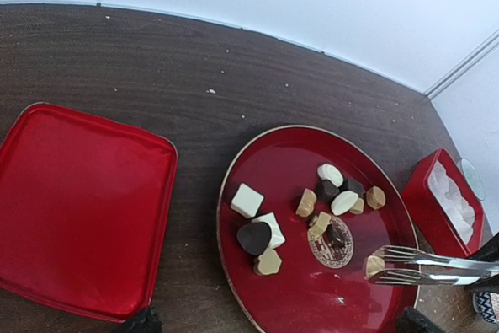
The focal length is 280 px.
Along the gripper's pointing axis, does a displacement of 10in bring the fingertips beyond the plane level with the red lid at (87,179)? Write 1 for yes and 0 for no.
1
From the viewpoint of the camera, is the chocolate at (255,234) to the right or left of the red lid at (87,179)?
right
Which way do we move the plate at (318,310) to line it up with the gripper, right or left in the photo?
left
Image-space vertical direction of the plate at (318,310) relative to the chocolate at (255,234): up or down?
down
